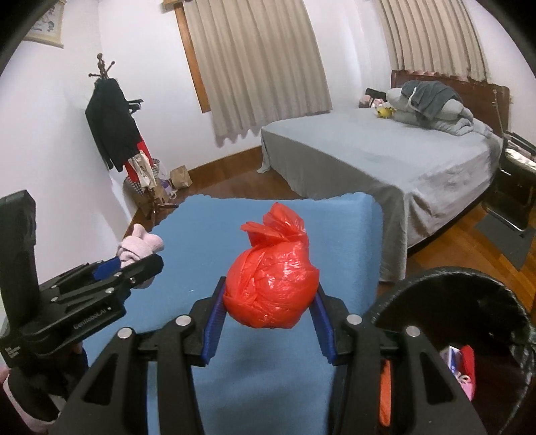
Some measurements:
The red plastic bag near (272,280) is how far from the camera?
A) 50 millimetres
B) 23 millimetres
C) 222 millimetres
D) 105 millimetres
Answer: D
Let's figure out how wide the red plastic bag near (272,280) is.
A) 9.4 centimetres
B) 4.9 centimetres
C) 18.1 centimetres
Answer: B
